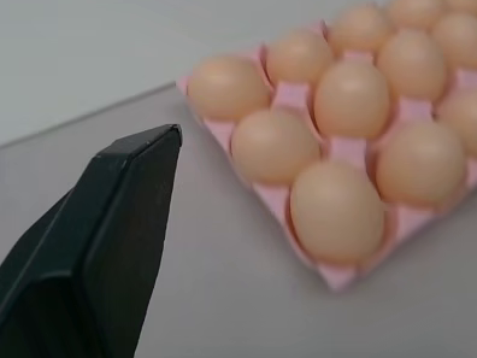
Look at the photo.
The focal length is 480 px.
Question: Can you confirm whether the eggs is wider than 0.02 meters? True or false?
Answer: True.

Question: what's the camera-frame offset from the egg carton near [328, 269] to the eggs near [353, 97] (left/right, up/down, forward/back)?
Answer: 0.016 meters to the right; 0.071 meters up; 0.042 meters forward.

